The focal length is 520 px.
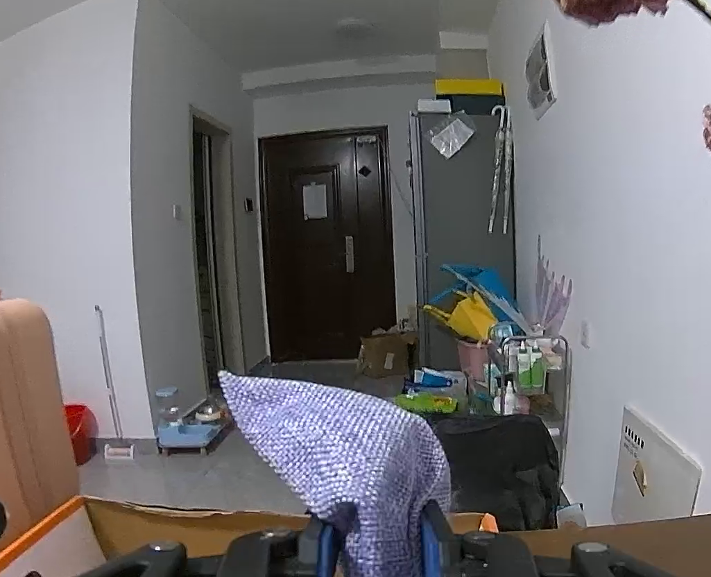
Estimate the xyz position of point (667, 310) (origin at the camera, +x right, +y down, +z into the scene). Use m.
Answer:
(0.683, 0.020, 0.991)

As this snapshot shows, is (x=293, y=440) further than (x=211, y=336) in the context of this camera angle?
No

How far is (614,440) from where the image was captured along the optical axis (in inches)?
49.57

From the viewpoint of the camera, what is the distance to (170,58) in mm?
2894

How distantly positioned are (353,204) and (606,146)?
132.90 inches

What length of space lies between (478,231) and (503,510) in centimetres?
202.6

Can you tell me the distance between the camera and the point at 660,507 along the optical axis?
91.0cm

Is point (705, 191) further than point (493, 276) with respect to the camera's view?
No

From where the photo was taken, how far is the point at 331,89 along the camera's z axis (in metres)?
4.480

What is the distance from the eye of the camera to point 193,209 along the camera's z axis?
339.7 cm

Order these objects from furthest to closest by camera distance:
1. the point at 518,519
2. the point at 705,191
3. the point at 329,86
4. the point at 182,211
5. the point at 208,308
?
1. the point at 329,86
2. the point at 208,308
3. the point at 182,211
4. the point at 518,519
5. the point at 705,191

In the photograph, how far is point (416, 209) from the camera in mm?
2800

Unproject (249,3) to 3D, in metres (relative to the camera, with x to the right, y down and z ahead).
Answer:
(-0.700, -1.920, 3.008)

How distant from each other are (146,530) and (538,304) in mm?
2123

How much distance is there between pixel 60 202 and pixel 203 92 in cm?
142.2

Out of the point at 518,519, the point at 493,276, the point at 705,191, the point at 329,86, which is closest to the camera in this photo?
the point at 705,191

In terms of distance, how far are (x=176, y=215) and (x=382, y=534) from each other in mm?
3193

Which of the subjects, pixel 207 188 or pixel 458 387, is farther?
pixel 207 188

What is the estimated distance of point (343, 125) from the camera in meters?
4.529

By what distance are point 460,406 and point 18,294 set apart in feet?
8.377

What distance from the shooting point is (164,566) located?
0.074 meters

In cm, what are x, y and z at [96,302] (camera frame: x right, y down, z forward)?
(-138.8, 2.1, 254.4)

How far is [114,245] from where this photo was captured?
8.246ft
